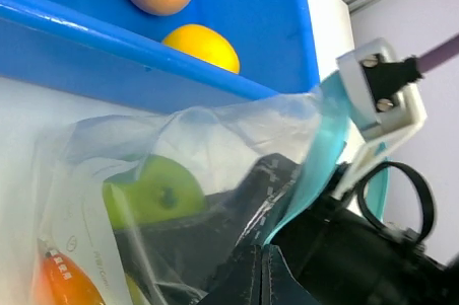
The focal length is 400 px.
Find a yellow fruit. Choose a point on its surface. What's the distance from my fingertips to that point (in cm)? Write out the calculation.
Where the fingertips would meet: at (261, 256), depth ≈ 14.9 cm
Yellow fruit: at (194, 40), depth ≈ 35.7 cm
Forward = object depth - fingertip depth = 35.7 - 14.9 = 20.8 cm
Right of the fingertips ≈ -5.9 cm
Down from the fingertips ≈ -16.9 cm
Distance = √(forward² + right² + down²) = √(20.8² + (-5.9)² + (-16.9)²) = 27.4 cm
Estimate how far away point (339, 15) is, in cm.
80.7
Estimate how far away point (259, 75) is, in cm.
43.0
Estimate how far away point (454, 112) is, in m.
0.725
